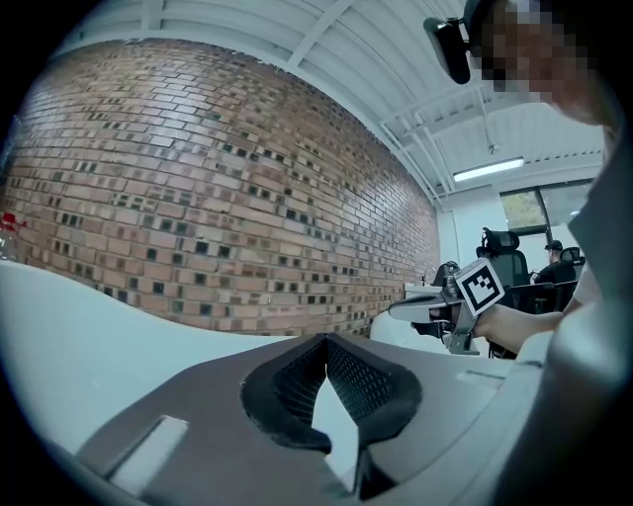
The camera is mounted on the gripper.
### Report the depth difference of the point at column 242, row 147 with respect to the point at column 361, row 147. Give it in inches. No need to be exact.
-22

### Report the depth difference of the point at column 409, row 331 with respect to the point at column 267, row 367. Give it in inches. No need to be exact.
30

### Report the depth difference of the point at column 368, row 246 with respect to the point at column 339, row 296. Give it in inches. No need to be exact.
8

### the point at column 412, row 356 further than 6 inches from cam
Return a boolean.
false

